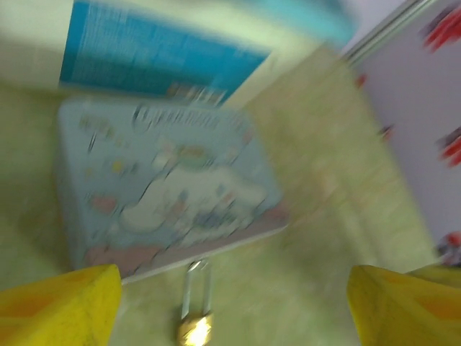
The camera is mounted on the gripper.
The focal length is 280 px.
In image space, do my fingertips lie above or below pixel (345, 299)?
Above.
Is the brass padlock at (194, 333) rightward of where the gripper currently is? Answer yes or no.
No.
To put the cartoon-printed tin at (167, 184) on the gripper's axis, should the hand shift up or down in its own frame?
Down.
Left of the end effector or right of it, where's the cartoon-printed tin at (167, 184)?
Left.
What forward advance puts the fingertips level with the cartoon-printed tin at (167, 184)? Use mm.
109 millimeters.
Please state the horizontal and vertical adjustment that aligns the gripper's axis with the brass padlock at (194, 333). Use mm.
31 millimeters left; 153 millimeters down.
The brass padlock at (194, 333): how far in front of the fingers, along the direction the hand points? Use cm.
6.7 centimeters.
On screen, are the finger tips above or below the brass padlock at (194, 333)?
Above.
